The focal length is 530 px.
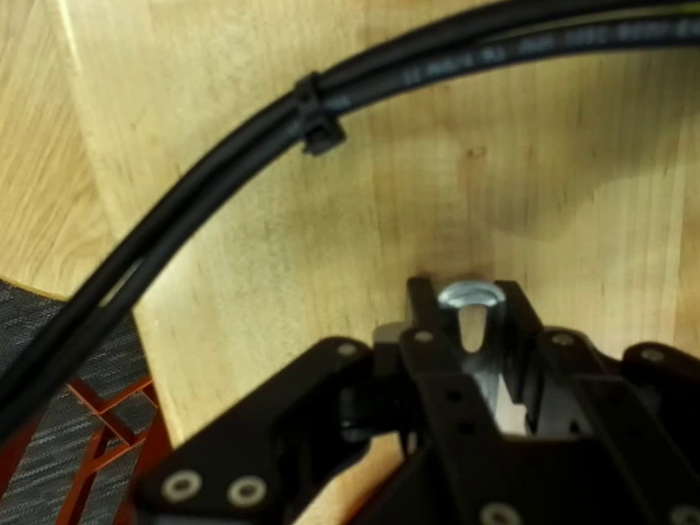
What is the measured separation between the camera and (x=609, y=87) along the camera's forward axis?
165 mm

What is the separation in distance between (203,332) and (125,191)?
0.050 meters

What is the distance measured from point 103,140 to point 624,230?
16.8 cm

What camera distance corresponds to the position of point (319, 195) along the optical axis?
0.544 ft

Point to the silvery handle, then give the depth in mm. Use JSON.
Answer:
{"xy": [472, 292], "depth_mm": 166}

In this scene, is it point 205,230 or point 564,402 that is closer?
point 564,402

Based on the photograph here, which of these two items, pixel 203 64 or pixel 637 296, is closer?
pixel 203 64

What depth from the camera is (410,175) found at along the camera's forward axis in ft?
0.547

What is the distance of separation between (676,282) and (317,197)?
0.438ft

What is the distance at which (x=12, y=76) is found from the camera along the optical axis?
1.413 feet

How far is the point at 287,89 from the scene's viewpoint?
155 mm

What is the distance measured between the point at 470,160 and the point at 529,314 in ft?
0.177

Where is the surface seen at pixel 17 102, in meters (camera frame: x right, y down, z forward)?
(-0.264, -0.128, 0.436)

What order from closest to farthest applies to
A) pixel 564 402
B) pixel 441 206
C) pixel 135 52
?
pixel 564 402
pixel 135 52
pixel 441 206

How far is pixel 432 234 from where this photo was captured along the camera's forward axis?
6.84 inches

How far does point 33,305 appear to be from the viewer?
3.853ft

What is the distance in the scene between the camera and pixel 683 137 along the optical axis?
0.567ft

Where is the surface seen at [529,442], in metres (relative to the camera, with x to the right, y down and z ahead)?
(0.032, 0.032, 0.093)
